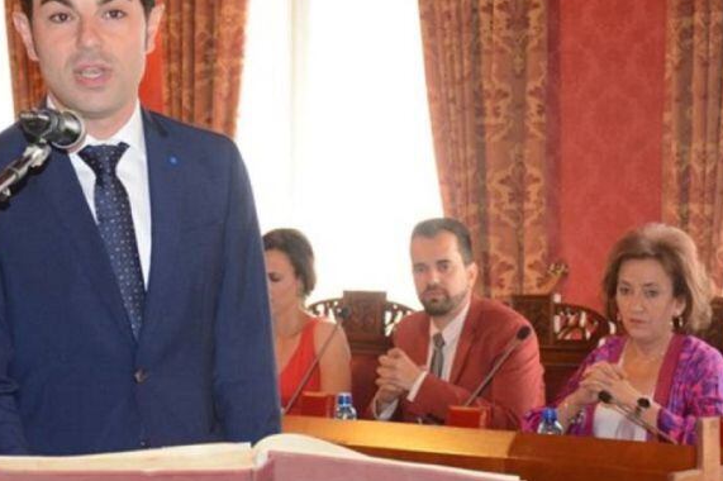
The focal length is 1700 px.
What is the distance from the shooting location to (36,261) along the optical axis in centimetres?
200

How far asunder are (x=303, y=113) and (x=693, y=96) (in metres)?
2.01

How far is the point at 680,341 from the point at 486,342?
675 mm

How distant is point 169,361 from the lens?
2.01 meters

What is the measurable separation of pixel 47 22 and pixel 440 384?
2771 mm

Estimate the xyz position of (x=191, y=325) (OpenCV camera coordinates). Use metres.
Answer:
(-0.21, 0.10, 2.05)

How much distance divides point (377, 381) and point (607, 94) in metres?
2.33

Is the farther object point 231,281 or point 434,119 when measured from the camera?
point 434,119

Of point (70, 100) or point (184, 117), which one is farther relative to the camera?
point (184, 117)

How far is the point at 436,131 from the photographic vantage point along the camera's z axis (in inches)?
273

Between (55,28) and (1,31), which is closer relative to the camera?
(55,28)

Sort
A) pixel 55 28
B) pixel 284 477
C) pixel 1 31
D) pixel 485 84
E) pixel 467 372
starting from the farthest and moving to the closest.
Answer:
pixel 1 31 → pixel 485 84 → pixel 467 372 → pixel 55 28 → pixel 284 477

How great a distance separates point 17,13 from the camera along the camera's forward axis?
6.73ft

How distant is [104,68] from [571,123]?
4.94 meters

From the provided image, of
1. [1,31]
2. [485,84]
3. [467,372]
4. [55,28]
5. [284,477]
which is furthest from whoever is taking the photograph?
[1,31]

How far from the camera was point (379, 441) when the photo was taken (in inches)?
134

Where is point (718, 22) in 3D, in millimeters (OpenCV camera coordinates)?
(1278, -782, 6183)

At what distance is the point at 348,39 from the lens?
7509 mm

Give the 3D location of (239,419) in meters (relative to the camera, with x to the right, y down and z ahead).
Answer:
(-0.15, 0.22, 2.07)

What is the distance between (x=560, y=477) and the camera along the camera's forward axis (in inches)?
122

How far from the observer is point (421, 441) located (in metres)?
3.38

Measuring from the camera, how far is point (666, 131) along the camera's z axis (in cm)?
636

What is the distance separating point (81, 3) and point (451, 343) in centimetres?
309
